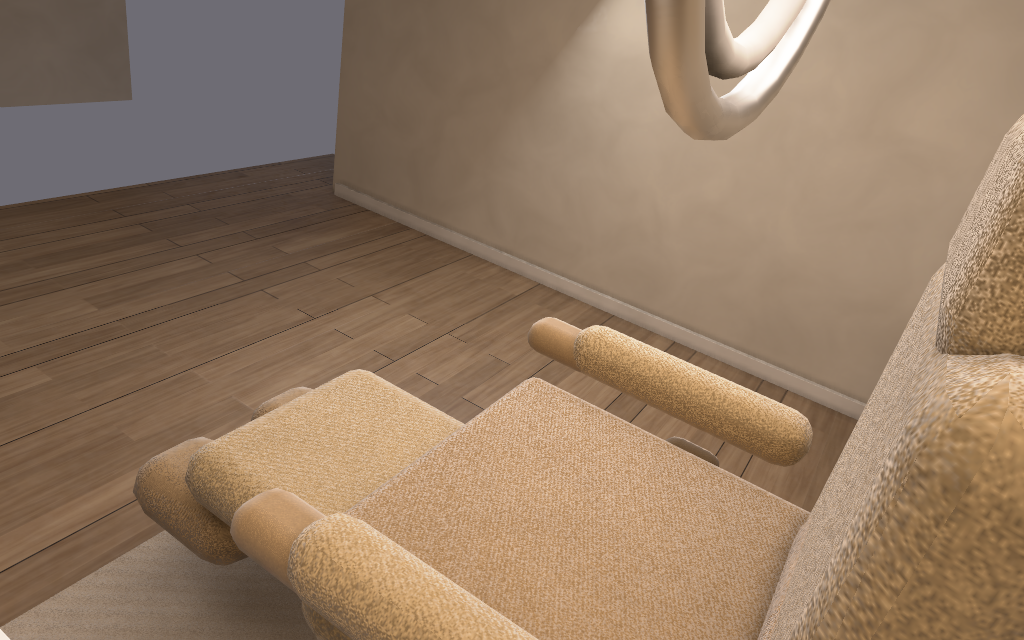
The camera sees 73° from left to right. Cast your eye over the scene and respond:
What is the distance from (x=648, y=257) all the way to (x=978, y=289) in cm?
320.1

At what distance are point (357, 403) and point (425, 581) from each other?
36.30 inches

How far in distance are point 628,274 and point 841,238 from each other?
1139 mm

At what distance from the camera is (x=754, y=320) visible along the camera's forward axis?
3686mm

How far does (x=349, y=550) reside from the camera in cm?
100.3

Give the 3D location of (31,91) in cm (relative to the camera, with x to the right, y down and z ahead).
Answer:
(-383.1, -182.2, 549.7)

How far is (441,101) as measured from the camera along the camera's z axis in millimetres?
4311

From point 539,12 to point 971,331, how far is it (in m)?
3.519

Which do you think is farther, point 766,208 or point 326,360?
point 766,208

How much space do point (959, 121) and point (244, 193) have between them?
4143 mm

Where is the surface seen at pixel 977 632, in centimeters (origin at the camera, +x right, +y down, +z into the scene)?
(43.2, 29.0, 63.9)

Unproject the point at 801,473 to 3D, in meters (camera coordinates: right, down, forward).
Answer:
(1.272, 0.674, 3.029)

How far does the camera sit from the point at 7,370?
8.726 ft

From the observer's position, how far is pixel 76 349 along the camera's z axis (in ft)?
9.366

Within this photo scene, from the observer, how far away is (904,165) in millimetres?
3103

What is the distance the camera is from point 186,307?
3298mm

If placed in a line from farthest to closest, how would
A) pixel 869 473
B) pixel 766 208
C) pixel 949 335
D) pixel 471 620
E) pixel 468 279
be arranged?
pixel 468 279 > pixel 766 208 > pixel 471 620 > pixel 869 473 > pixel 949 335

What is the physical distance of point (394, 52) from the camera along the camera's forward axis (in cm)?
438.5

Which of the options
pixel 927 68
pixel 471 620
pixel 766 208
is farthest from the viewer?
pixel 766 208

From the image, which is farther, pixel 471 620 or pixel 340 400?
pixel 340 400

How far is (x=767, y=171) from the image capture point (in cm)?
341.9

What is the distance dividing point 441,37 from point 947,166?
2800 mm

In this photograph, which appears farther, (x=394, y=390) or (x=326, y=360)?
(x=326, y=360)
